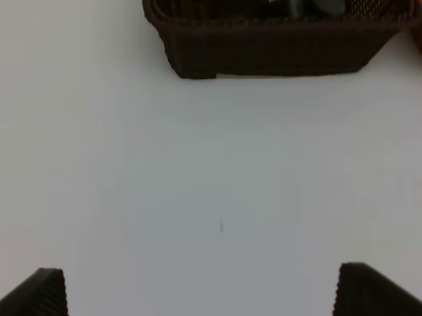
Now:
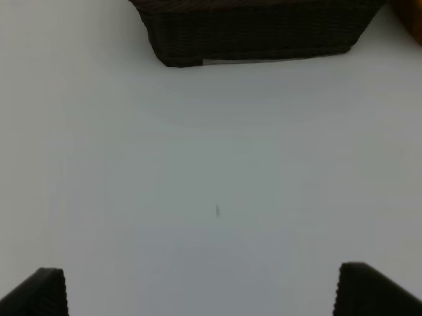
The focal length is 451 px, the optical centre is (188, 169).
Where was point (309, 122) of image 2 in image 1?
[314, 144]
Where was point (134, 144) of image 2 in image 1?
[147, 159]
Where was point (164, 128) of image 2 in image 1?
[176, 143]
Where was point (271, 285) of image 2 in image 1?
[267, 306]
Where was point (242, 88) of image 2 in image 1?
[253, 104]
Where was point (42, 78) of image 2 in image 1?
[60, 85]
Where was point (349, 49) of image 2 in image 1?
[360, 69]
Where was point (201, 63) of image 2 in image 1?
[215, 77]
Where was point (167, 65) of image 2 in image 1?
[181, 77]
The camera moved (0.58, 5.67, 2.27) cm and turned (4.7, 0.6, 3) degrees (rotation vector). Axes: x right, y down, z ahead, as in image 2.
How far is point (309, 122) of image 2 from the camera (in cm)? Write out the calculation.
In image 1: (314, 144)
Lens distortion: small
Without the rotation = (314, 144) rotated by (-4.7, -0.6, -3) degrees = (308, 175)
Disparity in y = 175 - 122 = 53 px
Pixels from centre = 175 - 169 = 6 px
Depth = (focal length * move down - pixels from centre * move ahead) / disparity = (451 * 5.67 - 6 * 2.27) / 53 = (2557.17 - 13.62) / 53 = 2543.55 / 53 = 48.0 cm
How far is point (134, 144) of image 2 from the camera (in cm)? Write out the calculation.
In image 1: (147, 159)
Lens distortion: small
Without the rotation = (147, 159) rotated by (-4.7, -0.6, -3) degrees = (143, 198)
Disparity in y = 198 - 144 = 54 px
Pixels from centre = 198 - 169 = 29 px
Depth = (focal length * move down - pixels from centre * move ahead) / disparity = (451 * 5.67 - 29 * 2.27) / 54 = (2557.17 - 65.83) / 54 = 2491.34 / 54 = 46.1 cm
